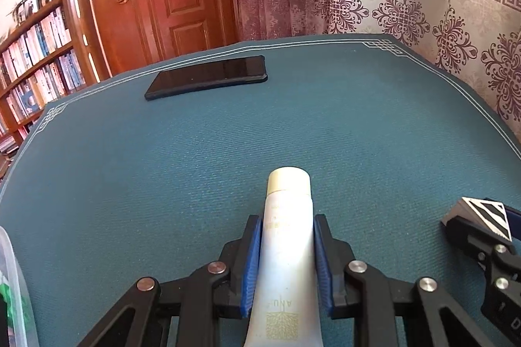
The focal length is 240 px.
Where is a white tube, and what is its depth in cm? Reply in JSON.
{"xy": [285, 323], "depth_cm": 7.6}
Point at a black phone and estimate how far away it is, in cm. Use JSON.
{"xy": [237, 71], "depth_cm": 29.0}
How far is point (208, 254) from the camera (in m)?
0.13
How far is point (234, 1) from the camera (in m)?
0.97
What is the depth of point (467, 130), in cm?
20.8
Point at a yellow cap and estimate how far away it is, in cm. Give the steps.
Pixel: (282, 178)
Opposite edges: (267, 180), (310, 182)
Span in the image = √((310 − 267)² + (182 − 180)²) = 43 px
True span ≈ 2.3 cm
Depth = focal length × true span ÷ span in the image = 240 × 2.3 ÷ 43 = 12.8 cm
